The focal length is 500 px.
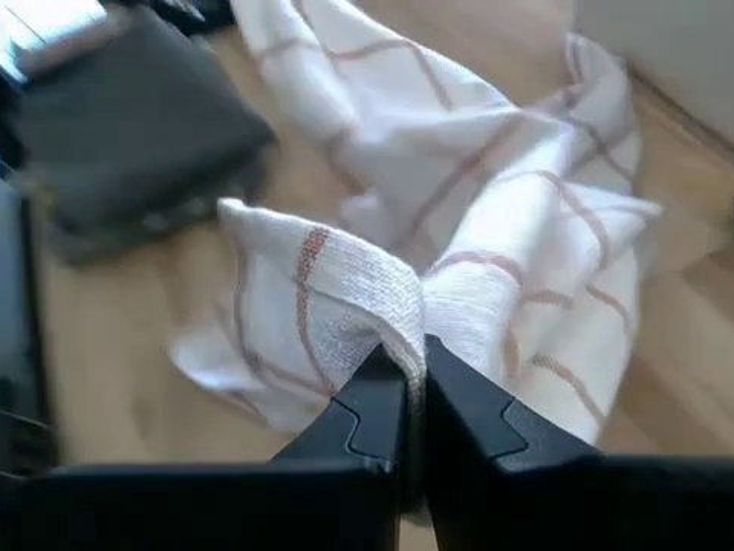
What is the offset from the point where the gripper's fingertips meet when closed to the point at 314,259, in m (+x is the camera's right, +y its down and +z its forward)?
(-0.021, -0.022, 0.002)

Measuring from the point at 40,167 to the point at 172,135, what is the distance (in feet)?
0.434

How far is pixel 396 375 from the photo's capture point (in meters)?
0.083

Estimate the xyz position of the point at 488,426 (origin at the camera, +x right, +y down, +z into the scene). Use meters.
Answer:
(0.016, 0.020, 0.066)

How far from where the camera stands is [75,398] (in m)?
0.348

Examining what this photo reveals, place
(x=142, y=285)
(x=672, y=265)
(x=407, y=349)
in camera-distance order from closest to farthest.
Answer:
(x=407, y=349)
(x=672, y=265)
(x=142, y=285)

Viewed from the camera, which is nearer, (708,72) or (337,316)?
(337,316)

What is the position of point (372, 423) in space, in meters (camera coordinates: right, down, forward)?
(0.001, 0.020, 0.066)

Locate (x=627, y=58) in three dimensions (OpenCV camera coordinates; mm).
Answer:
(214, -178, 405)

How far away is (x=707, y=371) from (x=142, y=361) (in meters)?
0.361

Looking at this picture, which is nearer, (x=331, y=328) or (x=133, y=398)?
(x=331, y=328)

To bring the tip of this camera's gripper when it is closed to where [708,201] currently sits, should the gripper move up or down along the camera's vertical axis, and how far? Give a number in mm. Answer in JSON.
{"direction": "up", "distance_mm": 69}

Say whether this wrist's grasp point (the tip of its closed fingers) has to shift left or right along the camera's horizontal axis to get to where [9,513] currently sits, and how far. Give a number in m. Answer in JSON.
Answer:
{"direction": "left", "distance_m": 0.034}

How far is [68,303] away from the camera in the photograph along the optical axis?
0.397 metres

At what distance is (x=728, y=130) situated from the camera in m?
0.345

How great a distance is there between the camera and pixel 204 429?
31.7 cm

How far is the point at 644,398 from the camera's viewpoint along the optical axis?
276 mm

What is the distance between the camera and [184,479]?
0.108ft

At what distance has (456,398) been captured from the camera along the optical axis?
0.244ft

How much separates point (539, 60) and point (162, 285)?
37.7cm

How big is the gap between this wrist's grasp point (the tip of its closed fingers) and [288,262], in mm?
36

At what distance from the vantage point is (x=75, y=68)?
0.542 metres

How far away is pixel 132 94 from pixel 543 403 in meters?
0.477

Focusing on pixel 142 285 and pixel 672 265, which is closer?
pixel 672 265

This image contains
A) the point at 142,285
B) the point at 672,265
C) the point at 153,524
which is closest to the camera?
the point at 153,524

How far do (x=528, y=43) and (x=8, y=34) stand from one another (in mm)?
591

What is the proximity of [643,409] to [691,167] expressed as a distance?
0.187 m
